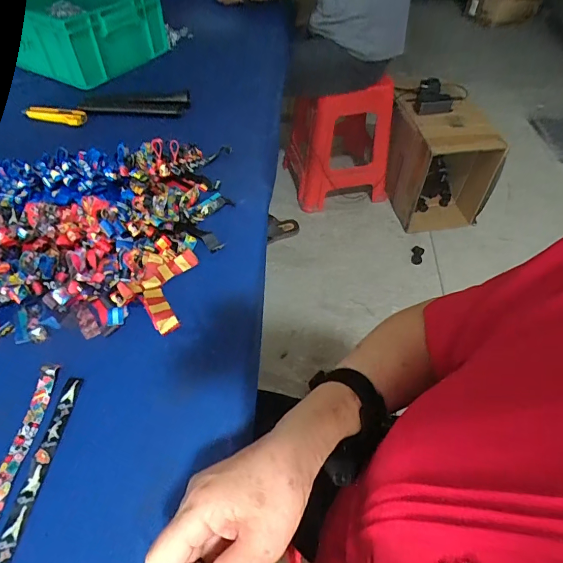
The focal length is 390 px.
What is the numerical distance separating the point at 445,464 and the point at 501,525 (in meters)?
0.039

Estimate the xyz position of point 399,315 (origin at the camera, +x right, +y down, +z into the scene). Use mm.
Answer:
(131, 37, 432)

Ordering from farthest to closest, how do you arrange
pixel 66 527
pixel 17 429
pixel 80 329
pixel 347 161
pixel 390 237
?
pixel 347 161 > pixel 390 237 > pixel 80 329 > pixel 17 429 > pixel 66 527

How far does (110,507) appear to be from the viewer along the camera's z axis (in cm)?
38.1

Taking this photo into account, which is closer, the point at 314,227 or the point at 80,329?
the point at 80,329

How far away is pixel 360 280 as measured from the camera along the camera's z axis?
150.6 centimetres

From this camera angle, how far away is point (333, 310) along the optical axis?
140.0 centimetres

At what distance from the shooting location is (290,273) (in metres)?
1.490

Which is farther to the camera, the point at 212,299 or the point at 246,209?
the point at 246,209

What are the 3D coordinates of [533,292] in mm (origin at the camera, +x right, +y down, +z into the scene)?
(166, 8, 256)

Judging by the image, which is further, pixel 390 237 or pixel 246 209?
pixel 390 237

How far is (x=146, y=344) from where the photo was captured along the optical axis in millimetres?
485

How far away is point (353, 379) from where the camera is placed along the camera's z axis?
0.361 meters

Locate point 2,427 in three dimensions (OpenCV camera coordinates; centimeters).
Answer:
(-31.8, 16.6, 44.5)

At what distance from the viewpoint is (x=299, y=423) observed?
309 millimetres

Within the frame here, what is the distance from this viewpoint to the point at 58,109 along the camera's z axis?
80.8cm

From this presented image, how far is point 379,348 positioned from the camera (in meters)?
0.389

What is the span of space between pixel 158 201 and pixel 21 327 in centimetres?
25.4

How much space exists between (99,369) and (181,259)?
185mm

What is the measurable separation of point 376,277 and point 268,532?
4.302 ft

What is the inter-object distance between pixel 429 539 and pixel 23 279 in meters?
0.551

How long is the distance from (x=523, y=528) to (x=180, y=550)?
7.97 inches

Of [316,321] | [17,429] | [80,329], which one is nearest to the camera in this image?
[17,429]
